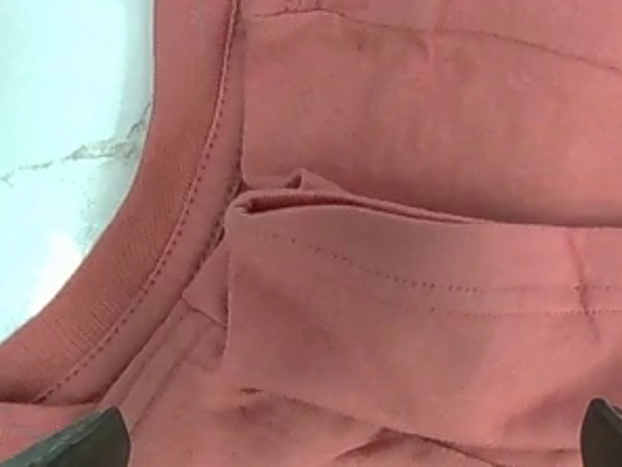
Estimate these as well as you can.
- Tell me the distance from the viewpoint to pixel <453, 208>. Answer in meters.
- 0.204 meters
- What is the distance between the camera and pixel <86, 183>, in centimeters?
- 20.1 centimeters
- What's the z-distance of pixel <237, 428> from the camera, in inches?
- 7.7 inches
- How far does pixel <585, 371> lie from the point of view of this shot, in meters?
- 0.205 meters
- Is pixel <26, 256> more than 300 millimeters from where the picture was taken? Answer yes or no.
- no
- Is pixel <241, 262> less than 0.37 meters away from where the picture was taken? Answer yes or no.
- yes
